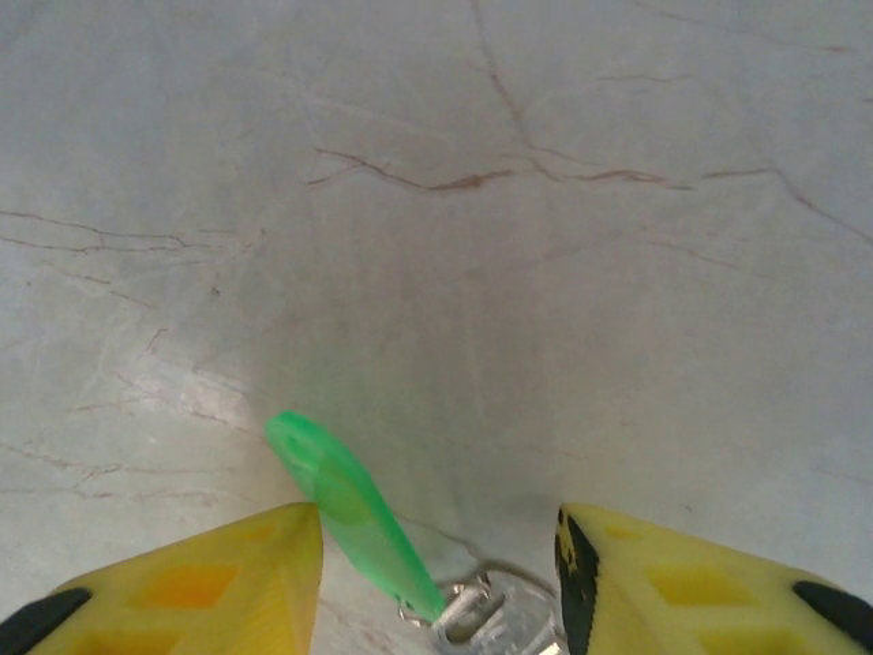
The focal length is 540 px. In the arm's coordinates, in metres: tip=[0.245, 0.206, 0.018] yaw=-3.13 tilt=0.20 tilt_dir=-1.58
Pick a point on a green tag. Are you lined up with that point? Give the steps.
Green tag: pixel (348, 512)
Where the gripper would land: (438, 510)
Error right in the picture ≈ -0.016 m
Error up in the picture ≈ 0.002 m
Picture right, in the arm's axes = (cos(yaw), sin(yaw)) = (cos(-3.13), sin(-3.13)) = (-1.000, -0.012)
Picture up, in the arm's axes = (-sin(yaw), cos(yaw)) = (0.012, -1.000)
Move = error right × picture right + error up × picture up = -0.016 × (-1.000, -0.012) + 0.002 × (0.012, -1.000) = (0.016, -0.002) m
New position = tip + move = (0.245, 0.206) + (0.016, -0.002) = (0.261, 0.204) m
Length of the move = √(0.016² + (-0.002)²) = 0.016 m
Lined up (within 0.02 m)? 0.016 < 0.02, so yes
